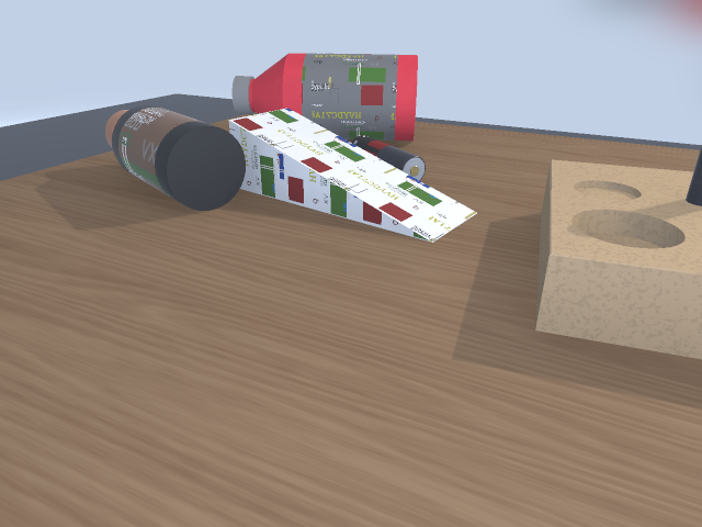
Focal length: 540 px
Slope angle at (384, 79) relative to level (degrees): 57
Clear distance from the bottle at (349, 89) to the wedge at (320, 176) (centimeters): 6.3
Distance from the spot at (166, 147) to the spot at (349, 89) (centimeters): 17.5
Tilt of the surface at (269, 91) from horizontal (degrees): 77
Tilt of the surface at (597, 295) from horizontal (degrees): 90
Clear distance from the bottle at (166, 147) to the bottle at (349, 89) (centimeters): 8.2
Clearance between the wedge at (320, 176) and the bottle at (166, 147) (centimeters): 0.7
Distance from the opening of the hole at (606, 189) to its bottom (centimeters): 0.3
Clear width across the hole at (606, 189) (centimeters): 2.7
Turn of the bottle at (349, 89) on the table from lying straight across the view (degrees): 5
